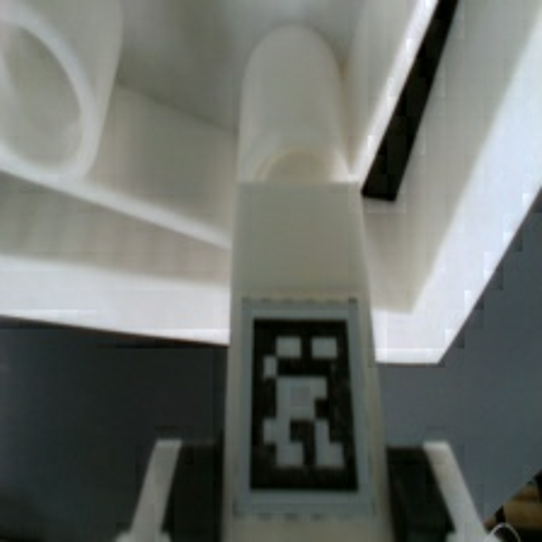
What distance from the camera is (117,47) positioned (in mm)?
109

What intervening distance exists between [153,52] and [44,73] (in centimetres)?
3.1

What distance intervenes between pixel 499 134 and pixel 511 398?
0.541ft

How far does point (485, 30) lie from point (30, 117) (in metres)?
0.12

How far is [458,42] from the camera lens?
111 millimetres

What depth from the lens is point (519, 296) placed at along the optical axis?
180 mm

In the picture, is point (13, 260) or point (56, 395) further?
point (56, 395)

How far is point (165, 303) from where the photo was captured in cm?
13.1

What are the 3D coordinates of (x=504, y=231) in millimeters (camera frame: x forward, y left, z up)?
(112, -67, 6)

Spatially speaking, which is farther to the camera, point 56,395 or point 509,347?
point 56,395

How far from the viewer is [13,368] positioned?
0.697ft

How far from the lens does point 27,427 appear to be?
0.806 ft

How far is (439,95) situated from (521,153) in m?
0.03

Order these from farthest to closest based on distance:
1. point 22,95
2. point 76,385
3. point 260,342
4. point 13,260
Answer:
point 76,385 > point 13,260 > point 22,95 > point 260,342

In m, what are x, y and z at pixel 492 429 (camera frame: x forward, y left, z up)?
(0.243, -0.138, -0.058)

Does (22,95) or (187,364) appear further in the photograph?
(187,364)

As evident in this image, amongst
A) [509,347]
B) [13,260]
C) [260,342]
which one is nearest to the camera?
[260,342]

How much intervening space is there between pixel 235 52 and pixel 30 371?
171 millimetres

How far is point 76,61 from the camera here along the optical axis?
0.09 m

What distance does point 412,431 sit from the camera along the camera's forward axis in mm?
246

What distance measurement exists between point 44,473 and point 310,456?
0.916 feet

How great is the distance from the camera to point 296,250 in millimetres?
82

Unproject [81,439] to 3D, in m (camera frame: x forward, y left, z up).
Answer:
(0.252, 0.127, -0.064)
